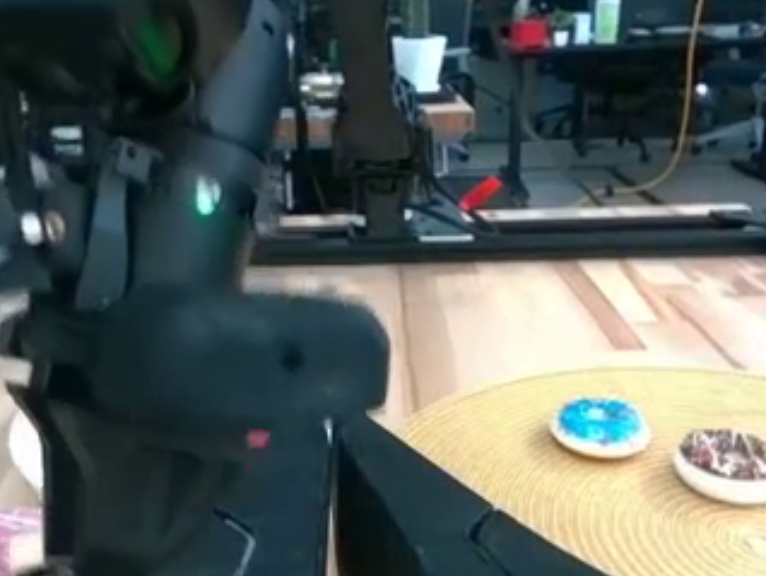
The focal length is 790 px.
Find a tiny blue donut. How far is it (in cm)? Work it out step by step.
Pixel: (598, 420)
Opposite edges: (557, 422), (644, 422)
Span in the image = 644 - 557 = 87 px
Physical span ~ 4.5 cm
Depth = focal length * physical span / span in the image = 790 * 4.5 / 87 = 40.9 cm
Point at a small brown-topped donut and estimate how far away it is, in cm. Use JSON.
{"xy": [733, 466], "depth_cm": 37.5}
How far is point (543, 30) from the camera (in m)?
3.71
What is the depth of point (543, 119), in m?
4.14
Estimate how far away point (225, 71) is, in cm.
23.3
